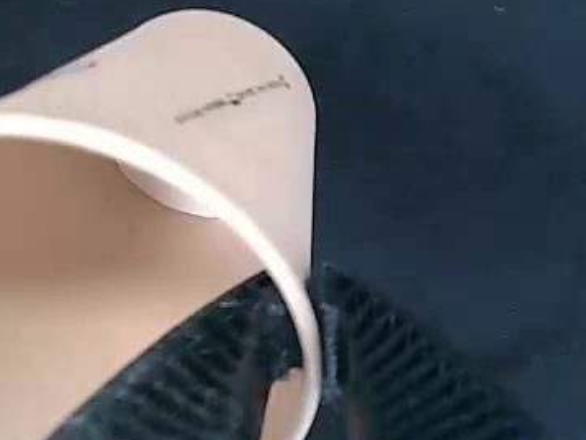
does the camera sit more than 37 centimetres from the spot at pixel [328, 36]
no
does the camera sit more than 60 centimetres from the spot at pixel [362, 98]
no
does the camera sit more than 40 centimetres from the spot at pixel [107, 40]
no
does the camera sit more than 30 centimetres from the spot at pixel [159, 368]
no
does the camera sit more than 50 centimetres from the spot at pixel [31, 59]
no
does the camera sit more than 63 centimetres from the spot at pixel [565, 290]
no
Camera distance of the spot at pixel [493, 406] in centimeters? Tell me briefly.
9.8 centimetres from the camera.
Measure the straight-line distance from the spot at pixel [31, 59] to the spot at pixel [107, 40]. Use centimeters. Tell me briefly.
approx 2.4 centimetres
